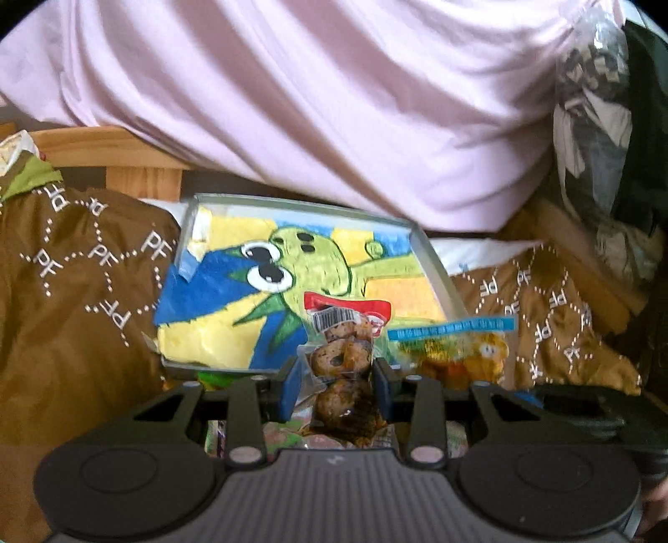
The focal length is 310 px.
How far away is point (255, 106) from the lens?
12.93 inches

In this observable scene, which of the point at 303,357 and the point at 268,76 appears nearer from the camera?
the point at 303,357

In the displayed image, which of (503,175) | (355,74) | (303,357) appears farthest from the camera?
(503,175)

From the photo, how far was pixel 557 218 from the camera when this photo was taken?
0.544 m

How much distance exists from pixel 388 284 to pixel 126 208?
35.1 centimetres

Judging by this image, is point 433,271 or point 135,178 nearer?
point 135,178

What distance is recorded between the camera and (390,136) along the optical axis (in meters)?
0.429

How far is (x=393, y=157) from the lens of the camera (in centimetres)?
43.7

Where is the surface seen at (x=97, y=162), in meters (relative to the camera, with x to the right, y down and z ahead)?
(-0.328, -0.174, 0.303)

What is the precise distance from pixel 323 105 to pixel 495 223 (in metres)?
0.405

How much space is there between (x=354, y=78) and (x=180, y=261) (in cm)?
34.3

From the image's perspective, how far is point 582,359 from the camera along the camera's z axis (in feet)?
1.162

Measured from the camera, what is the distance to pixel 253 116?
0.334 metres

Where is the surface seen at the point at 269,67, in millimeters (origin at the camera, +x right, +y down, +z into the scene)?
(-78, -257, 284)

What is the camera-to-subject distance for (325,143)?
367mm

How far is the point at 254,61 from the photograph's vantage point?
27.8cm

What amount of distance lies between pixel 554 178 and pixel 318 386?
2.324ft

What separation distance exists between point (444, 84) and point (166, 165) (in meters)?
0.428

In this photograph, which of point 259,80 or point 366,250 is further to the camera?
point 366,250

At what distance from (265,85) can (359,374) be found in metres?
0.341

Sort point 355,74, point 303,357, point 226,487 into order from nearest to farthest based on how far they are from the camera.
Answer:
point 226,487
point 303,357
point 355,74

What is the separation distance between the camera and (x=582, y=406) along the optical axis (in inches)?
6.06

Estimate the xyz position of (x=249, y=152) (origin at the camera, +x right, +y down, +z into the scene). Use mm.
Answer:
(-112, -174, 354)
